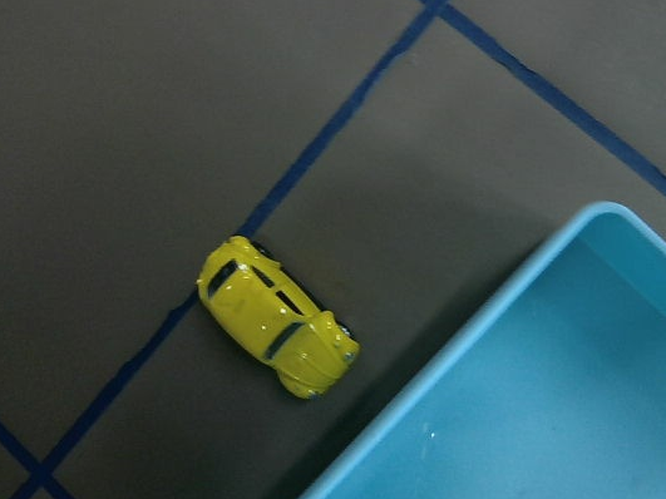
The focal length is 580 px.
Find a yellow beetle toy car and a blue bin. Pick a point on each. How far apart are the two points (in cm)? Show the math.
Yellow beetle toy car: at (257, 302), depth ~ 33.0 cm
Blue bin: at (608, 384), depth ~ 34.0 cm
Gap in the image plane ~ 20.9 cm
Depth gap = 34.0 - 33.0 = 1.0 cm
Straight-line distance = sqrt(gap in the image plane**2 + depth gap**2) = sqrt(20.9**2 + 1.0**2) = 20.9 cm
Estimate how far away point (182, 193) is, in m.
0.376
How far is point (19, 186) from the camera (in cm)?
39.1
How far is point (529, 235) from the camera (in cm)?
34.8
